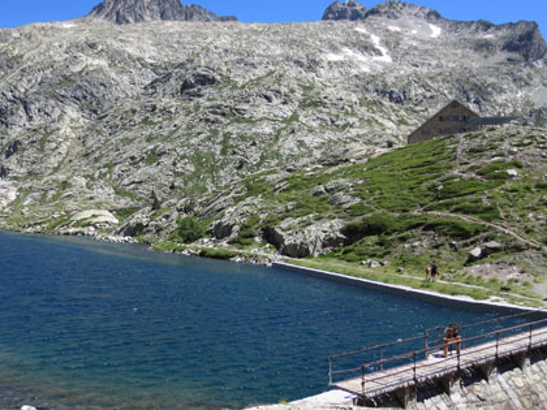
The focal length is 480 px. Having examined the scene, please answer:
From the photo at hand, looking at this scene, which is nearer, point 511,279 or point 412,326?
point 412,326

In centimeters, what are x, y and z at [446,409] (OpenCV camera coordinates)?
(1007, 1198, 2888)

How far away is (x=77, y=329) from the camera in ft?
156

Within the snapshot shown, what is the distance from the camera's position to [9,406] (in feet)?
96.6

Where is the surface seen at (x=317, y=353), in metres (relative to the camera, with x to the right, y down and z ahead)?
(3.72, 12.86, 42.07)

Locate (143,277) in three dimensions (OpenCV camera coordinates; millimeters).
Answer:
(-21694, 12200, 79479)

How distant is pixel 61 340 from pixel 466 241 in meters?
60.4

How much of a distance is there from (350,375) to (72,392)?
800 inches

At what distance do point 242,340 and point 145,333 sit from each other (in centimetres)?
982

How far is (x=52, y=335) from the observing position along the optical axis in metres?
45.3

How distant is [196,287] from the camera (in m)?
72.2

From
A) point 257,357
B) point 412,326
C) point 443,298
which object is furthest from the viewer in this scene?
point 443,298

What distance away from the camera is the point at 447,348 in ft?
108

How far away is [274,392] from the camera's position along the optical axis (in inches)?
1326

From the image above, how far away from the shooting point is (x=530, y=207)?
264 ft

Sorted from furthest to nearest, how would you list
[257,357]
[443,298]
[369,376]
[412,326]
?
[443,298] → [412,326] → [257,357] → [369,376]

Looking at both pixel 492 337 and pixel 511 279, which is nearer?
pixel 492 337

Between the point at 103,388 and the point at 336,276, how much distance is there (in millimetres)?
49400

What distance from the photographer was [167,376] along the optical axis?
35.8m

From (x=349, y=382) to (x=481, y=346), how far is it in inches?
441

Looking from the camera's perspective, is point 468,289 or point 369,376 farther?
point 468,289

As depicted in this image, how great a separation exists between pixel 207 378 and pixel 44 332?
20232mm

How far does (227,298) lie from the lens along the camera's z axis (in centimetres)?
6404
